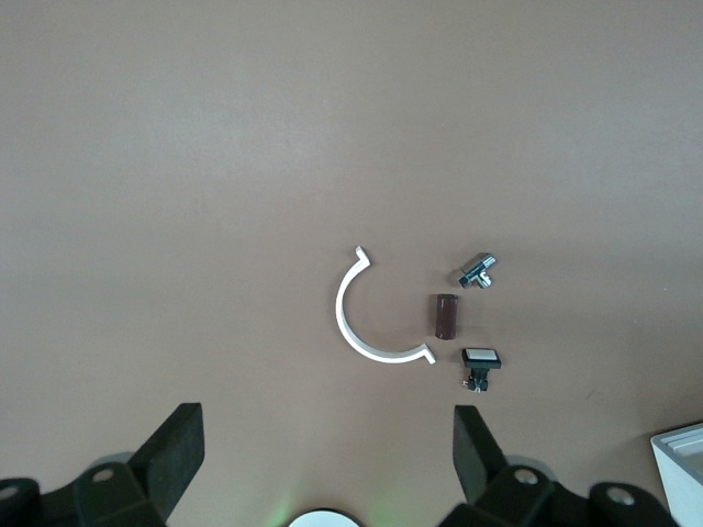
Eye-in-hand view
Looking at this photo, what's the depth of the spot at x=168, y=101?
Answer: I'd estimate 592 millimetres.
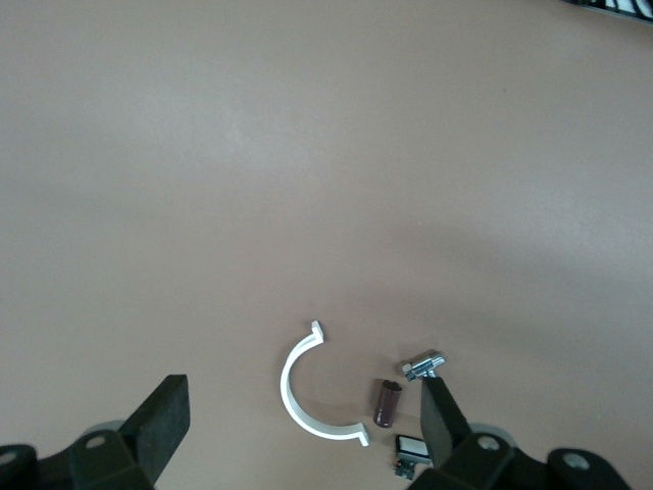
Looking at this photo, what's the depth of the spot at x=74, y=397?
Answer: I'd estimate 623 millimetres.
